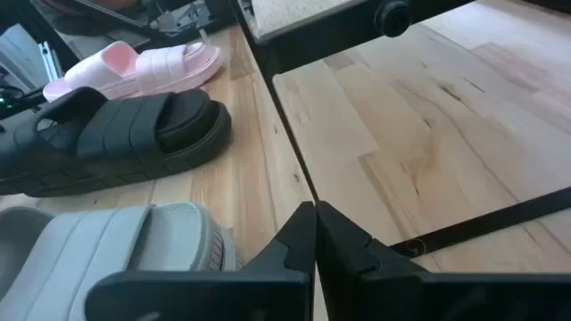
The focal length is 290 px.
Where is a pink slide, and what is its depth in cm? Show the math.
Position in the image: (126, 74)
Endpoints: (68, 71), (220, 65)
Span in the image = sqrt((220 - 68)^2 + (71 - 65)^2) = 152 px
Actual span ≈ 21.9 cm
Depth = focal length * actual span / span in the image = 290 * 21.9 / 152 = 41.8 cm
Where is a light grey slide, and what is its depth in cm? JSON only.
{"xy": [64, 250], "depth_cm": 18.1}
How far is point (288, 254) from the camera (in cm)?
6.6
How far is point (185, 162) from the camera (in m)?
0.290
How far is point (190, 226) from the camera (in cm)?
18.3
